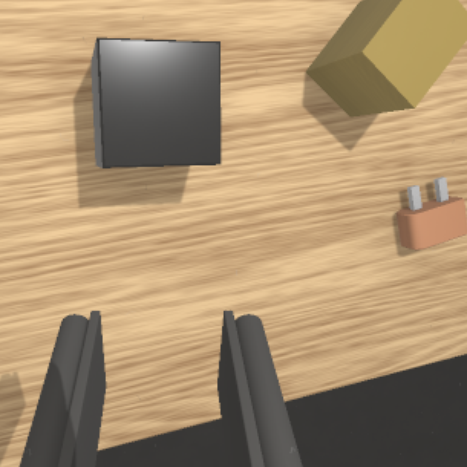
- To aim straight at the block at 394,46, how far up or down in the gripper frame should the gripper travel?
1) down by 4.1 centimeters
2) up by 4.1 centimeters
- 2
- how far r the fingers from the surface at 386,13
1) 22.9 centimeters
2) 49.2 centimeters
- 1
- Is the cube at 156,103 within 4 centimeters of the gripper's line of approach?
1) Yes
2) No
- 1
